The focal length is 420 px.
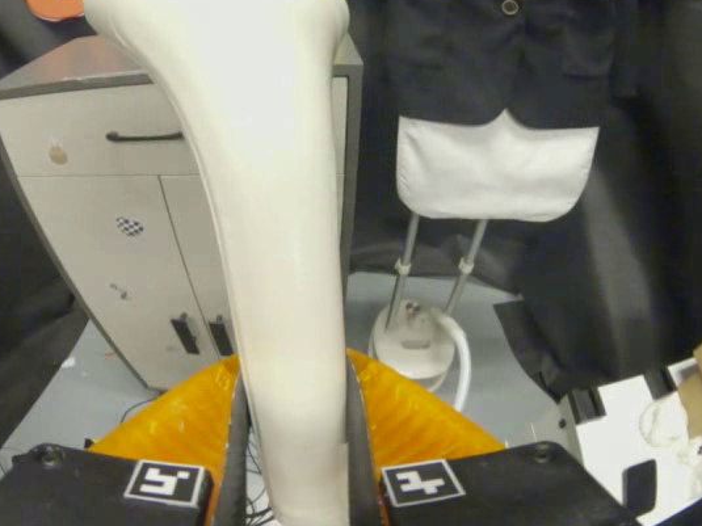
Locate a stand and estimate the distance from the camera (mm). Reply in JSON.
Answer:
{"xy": [425, 325], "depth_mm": 1225}

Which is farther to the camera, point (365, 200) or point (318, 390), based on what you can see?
point (365, 200)

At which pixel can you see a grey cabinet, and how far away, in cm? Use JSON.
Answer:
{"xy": [97, 234], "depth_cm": 56.5}

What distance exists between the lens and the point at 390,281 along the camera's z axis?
1.426 metres

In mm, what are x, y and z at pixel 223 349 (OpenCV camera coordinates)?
(-257, 215, 840)

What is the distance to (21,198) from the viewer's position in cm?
48.5

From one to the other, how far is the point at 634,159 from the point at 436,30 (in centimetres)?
70.4

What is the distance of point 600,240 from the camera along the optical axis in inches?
41.73

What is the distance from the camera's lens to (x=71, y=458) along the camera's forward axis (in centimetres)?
6.7

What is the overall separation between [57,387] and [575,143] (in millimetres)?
1515

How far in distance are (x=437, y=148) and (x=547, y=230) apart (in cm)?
88.0

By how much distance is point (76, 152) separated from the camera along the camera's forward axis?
0.440 meters

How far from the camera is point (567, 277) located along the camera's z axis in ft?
4.020

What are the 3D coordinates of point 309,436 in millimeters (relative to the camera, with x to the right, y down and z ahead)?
(-10, 58, 111)

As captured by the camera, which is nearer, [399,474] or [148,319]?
[399,474]

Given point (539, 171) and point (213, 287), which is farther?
point (213, 287)

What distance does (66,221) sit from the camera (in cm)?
53.5

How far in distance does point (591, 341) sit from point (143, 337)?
1227mm

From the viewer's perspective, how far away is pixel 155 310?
2.426 ft

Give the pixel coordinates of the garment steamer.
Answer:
[242,207]
